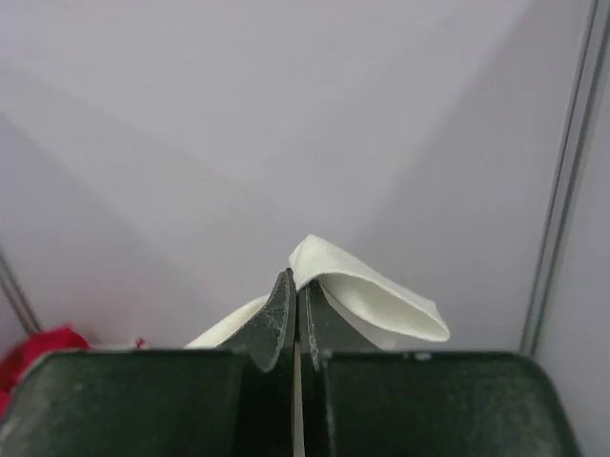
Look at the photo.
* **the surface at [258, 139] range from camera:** 26.3 in
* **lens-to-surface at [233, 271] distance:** 31.8 in
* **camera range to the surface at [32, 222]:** 32.8 in
